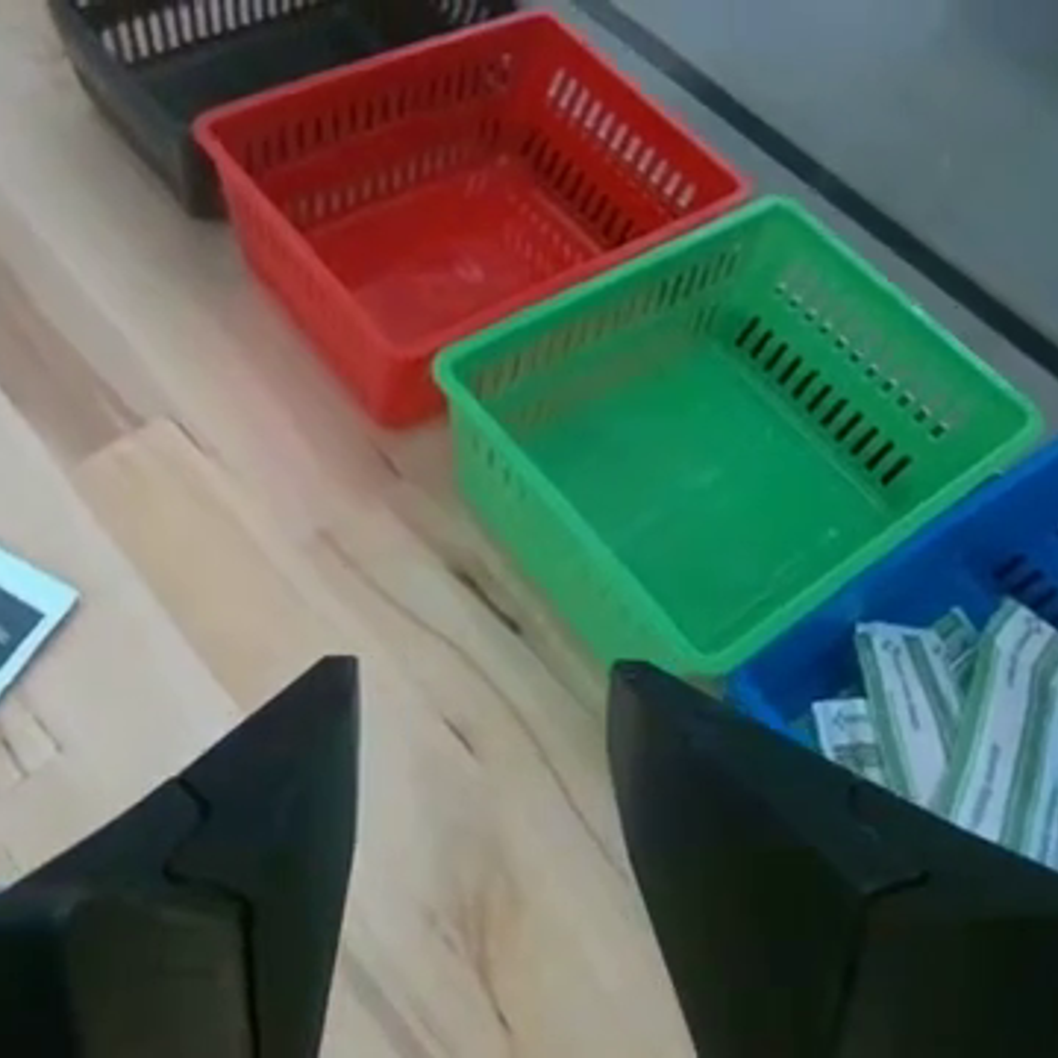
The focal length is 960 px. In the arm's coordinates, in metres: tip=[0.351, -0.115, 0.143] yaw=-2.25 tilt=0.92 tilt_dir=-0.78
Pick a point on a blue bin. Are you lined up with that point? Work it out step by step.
Blue bin: pixel (1056, 539)
Going straight down, the gripper lands at: (359, 929)
Offset right in the image ~ 0.210 m
Offset up in the image ~ 0.112 m
Image right, in the arm's axes = (cos(yaw), sin(yaw)) = (cos(-2.25), sin(-2.25)) = (-0.628, -0.778)
Image up, in the arm's axes = (-sin(yaw), cos(yaw)) = (0.778, -0.628)
Move = offset right * image right + offset up * image up = 0.210 * (-0.628, -0.778) + 0.112 * (0.778, -0.628) = (-0.045, -0.234) m
Goal = tip + move = (0.351, -0.115) + (-0.045, -0.234) = (0.306, -0.349) m
Distance to move = sqrt((-0.045)**2 + (-0.234)**2) = 0.238 m
Lined up (within 0.02 m)? 0.238 >= 0.02, so no
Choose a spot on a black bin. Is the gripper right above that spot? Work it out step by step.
Black bin: pixel (174, 57)
Going straight down, the gripper lands at: (359, 929)
Offset right in the image ~ -0.086 m
Offset up in the image ~ 0.328 m
Image right, in the arm's axes = (cos(yaw), sin(yaw)) = (cos(-2.25), sin(-2.25)) = (-0.628, -0.778)
Image up, in the arm's axes = (-sin(yaw), cos(yaw)) = (0.778, -0.628)
Move = offset right * image right + offset up * image up = -0.086 * (-0.628, -0.778) + 0.328 * (0.778, -0.628) = (0.309, -0.139) m
Goal = tip + move = (0.351, -0.115) + (0.309, -0.139) = (0.660, -0.254) m
Distance to move = sqrt(0.309**2 + (-0.139)**2) = 0.339 m
Lined up (within 0.02 m)? 0.339 >= 0.02, so no
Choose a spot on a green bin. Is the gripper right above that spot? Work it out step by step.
Green bin: pixel (730, 415)
Going straight down, the gripper lands at: (359, 929)
Offset right in the image ~ 0.127 m
Offset up in the image ~ 0.172 m
Image right, in the arm's axes = (cos(yaw), sin(yaw)) = (cos(-2.25), sin(-2.25)) = (-0.628, -0.778)
Image up, in the arm's axes = (-sin(yaw), cos(yaw)) = (0.778, -0.628)
Move = offset right * image right + offset up * image up = 0.127 * (-0.628, -0.778) + 0.172 * (0.778, -0.628) = (0.054, -0.207) m
Goal = tip + move = (0.351, -0.115) + (0.054, -0.207) = (0.405, -0.322) m
Distance to move = sqrt(0.054**2 + (-0.207)**2) = 0.214 m
Lined up (within 0.02 m)? 0.214 >= 0.02, so no
